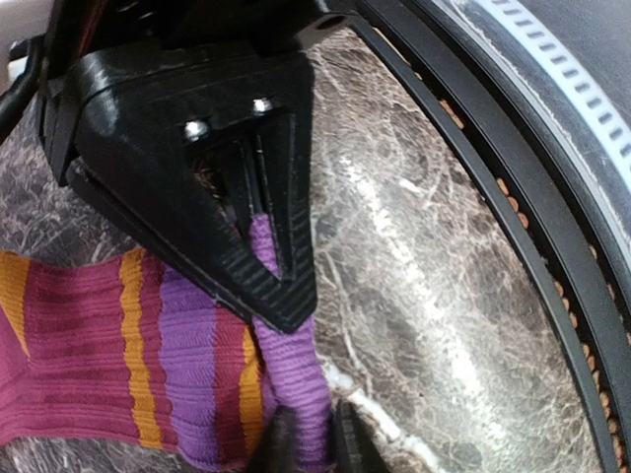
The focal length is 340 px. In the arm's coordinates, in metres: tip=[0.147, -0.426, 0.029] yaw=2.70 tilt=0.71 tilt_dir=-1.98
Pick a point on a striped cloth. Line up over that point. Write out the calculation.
Striped cloth: pixel (119, 352)
Going straight down, the gripper lands at: (316, 406)
Offset right in the image: about -0.072 m
Offset up in the image: about 0.017 m
Image right, in the arm's axes = (cos(yaw), sin(yaw)) = (cos(2.70), sin(2.70)) = (-0.904, 0.427)
Image up, in the arm's axes = (-sin(yaw), cos(yaw)) = (-0.427, -0.904)
Move = offset right * image right + offset up * image up = -0.072 * (-0.904, 0.427) + 0.017 * (-0.427, -0.904) = (0.058, -0.046) m
Target = tip + move = (0.147, -0.426) + (0.058, -0.046) = (0.205, -0.472) m
Distance to move = sqrt(0.058^2 + (-0.046)^2) = 0.074 m
Lined up already (within 0.02 m)? 0.074 >= 0.02, so no
